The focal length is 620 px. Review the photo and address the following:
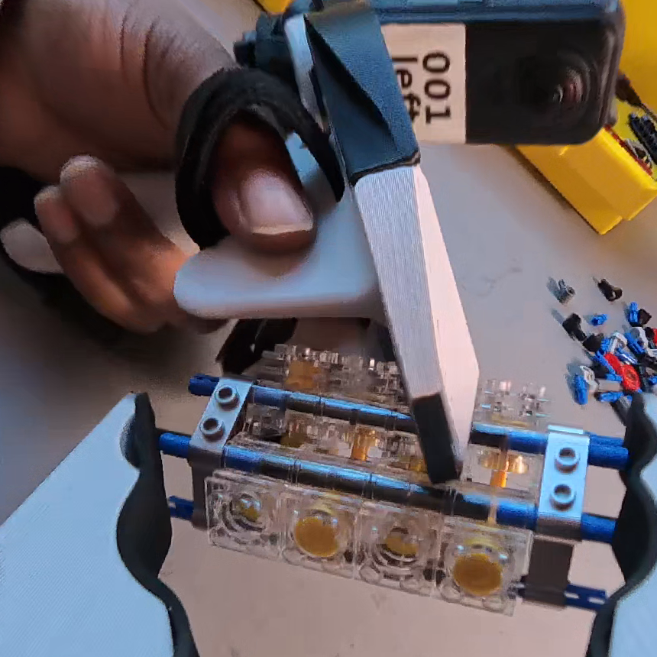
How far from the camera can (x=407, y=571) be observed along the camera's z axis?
118 mm

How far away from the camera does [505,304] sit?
1.114ft

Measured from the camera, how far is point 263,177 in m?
0.15

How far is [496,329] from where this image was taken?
32.2cm

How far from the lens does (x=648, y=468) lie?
0.318 ft

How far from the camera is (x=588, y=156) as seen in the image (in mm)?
406
